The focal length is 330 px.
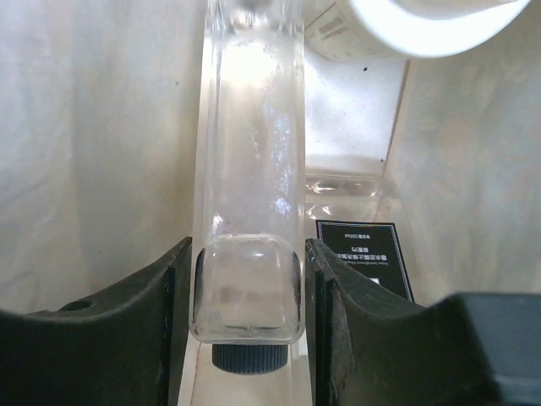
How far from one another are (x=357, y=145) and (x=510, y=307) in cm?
21.0

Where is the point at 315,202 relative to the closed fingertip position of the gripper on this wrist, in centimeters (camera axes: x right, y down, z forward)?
(3.7, -1.9, 6.6)

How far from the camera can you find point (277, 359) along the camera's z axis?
121 millimetres

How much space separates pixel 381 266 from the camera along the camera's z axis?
185 mm

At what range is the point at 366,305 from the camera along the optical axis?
0.07 meters

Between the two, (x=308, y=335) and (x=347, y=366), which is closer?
(x=347, y=366)

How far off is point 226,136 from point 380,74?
13.5 cm

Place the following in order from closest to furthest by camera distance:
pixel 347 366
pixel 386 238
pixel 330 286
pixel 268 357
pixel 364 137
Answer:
1. pixel 347 366
2. pixel 330 286
3. pixel 268 357
4. pixel 386 238
5. pixel 364 137

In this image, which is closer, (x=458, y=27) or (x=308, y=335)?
(x=458, y=27)

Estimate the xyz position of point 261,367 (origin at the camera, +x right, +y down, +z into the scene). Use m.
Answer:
(-0.003, 0.057, 0.118)

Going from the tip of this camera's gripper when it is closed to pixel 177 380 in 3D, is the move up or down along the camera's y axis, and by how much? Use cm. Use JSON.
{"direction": "down", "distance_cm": 3.5}

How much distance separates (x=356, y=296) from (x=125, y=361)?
0.05 m

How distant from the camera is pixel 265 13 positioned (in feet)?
0.47

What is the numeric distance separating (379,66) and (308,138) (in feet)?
0.21

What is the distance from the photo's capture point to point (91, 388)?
5.6cm

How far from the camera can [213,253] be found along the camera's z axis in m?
0.12

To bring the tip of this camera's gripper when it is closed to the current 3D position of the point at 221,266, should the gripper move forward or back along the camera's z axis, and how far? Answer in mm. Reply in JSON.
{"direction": "back", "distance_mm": 29}

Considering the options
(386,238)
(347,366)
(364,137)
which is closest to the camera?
(347,366)

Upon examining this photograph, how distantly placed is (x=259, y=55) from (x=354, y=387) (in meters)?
0.13

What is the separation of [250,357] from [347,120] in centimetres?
16.9

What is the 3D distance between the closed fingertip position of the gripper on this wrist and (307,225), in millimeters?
57

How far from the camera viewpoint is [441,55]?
10.9 centimetres

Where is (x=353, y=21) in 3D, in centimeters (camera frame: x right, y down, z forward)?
(2.8, -6.2, 11.2)

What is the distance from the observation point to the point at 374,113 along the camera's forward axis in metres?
0.23

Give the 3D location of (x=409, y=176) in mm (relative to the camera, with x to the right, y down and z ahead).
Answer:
(98, -21, 235)

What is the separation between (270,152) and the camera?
136 millimetres

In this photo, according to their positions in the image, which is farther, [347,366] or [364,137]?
[364,137]
